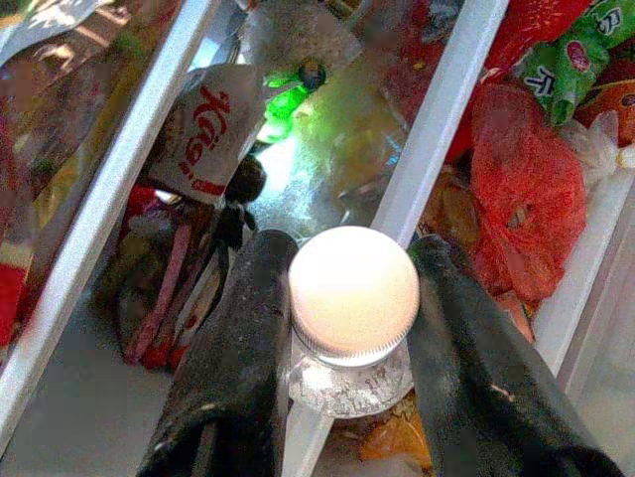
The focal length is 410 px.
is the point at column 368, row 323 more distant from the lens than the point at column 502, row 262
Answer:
no
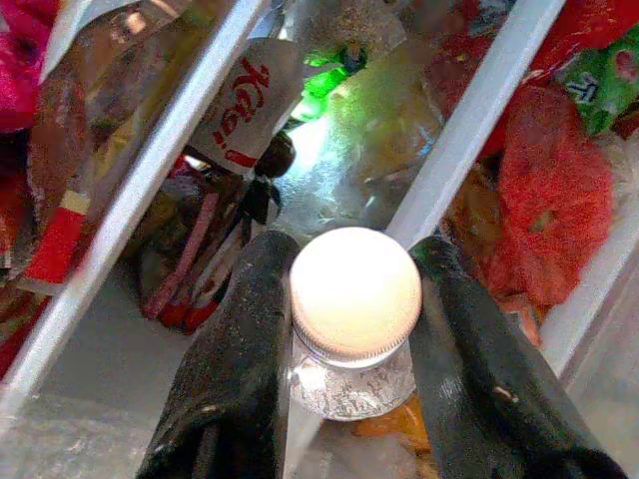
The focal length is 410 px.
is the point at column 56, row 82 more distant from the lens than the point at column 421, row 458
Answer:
no
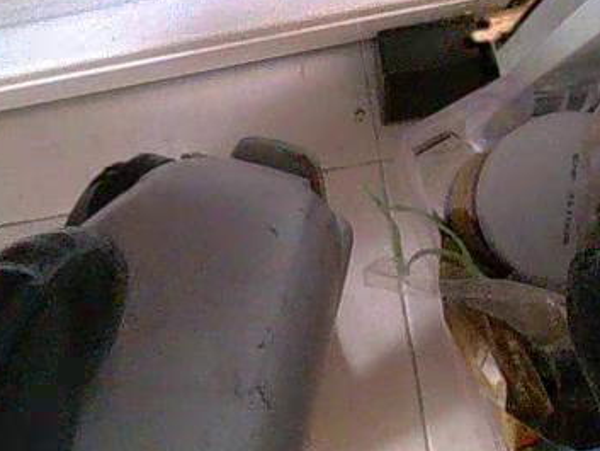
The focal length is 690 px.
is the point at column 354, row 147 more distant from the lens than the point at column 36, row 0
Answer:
yes
